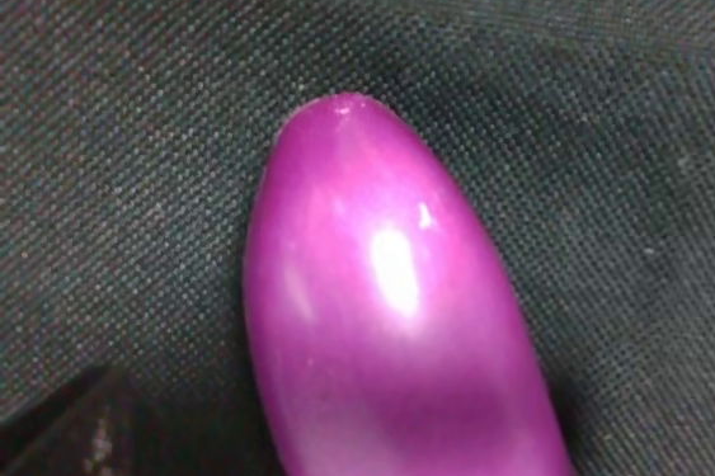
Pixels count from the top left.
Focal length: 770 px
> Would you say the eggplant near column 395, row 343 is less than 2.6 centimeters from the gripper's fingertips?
Yes
